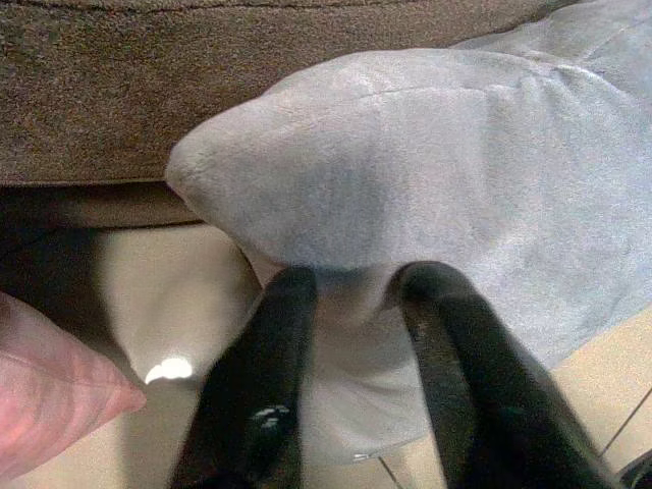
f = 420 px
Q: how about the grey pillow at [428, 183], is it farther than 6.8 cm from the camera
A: yes
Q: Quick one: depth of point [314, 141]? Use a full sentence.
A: In camera coordinates, point [314, 141] has a depth of 8.9 cm.
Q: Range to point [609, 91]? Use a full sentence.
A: The distance from the camera to point [609, 91] is 11.9 cm.
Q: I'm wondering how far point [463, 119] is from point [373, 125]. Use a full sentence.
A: A string stretched from point [373, 125] to point [463, 119] would measure 2.6 cm.
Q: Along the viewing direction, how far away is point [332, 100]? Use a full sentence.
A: In this image, the depth of point [332, 100] is roughly 9.3 cm.
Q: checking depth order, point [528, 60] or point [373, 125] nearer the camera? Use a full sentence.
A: Between point [528, 60] and point [373, 125], the one that comes first in depth is point [373, 125].
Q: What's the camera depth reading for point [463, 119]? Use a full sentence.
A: In camera coordinates, point [463, 119] has a depth of 10.3 cm.
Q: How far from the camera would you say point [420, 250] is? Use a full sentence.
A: From the viewpoint of this photo, point [420, 250] is 10.1 cm away.
